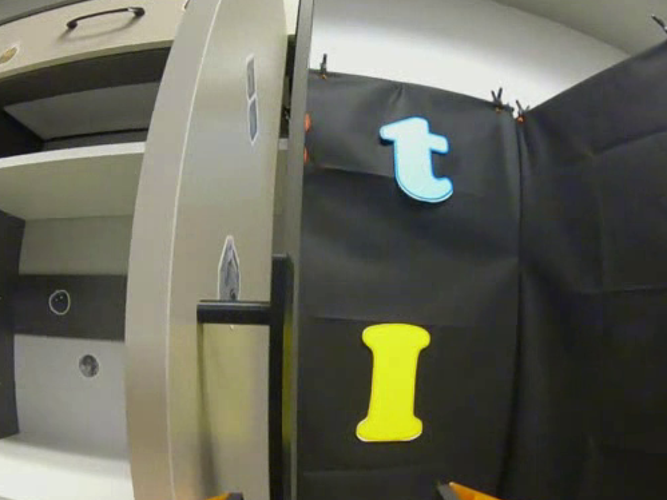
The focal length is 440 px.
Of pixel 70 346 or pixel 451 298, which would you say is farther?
pixel 451 298

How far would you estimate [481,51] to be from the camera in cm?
162.6

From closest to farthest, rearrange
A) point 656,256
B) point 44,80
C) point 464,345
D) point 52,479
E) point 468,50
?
point 52,479 → point 44,80 → point 656,256 → point 464,345 → point 468,50

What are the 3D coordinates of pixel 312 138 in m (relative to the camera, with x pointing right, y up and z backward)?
(-0.055, 0.338, -1.101)

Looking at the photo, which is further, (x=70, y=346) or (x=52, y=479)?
(x=70, y=346)

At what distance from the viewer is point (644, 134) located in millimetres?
727

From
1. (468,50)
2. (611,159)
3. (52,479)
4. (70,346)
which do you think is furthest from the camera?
(468,50)

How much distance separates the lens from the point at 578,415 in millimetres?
795

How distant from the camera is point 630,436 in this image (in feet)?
2.118

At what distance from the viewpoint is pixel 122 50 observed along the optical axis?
431mm

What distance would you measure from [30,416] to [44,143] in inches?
21.87

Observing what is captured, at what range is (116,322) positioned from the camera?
0.567 m

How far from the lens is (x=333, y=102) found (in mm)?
1138

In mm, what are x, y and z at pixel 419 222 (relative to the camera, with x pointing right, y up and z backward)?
(219, 82, -1081)

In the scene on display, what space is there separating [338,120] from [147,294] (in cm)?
108.0

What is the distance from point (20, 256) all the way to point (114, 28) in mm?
443

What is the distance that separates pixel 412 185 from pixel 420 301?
13.64 inches

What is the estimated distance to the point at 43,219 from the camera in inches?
23.64

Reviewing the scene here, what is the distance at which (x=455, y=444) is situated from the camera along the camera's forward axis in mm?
958

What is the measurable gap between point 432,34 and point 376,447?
5.799 ft

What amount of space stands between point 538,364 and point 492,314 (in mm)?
190

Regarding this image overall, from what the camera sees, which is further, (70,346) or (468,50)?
(468,50)

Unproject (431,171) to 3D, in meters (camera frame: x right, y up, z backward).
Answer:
(0.262, 0.244, -1.123)
